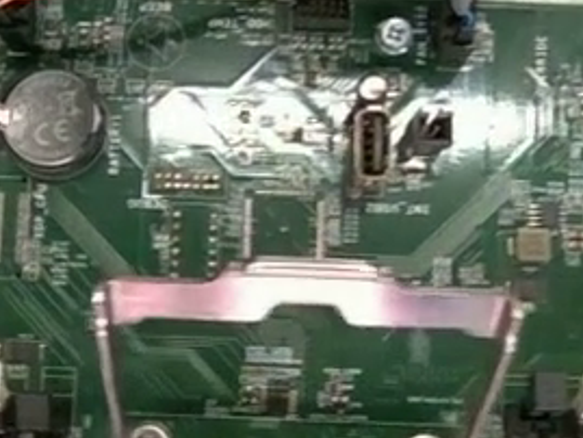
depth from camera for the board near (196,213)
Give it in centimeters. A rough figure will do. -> 18 centimeters.
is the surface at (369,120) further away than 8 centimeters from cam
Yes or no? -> Yes.
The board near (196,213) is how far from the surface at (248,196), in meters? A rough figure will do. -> 0.01 meters.
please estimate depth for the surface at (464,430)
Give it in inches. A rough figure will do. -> 7 inches.
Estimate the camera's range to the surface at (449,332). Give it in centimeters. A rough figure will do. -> 18 centimeters.
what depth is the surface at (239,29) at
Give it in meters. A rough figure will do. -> 0.19 meters.
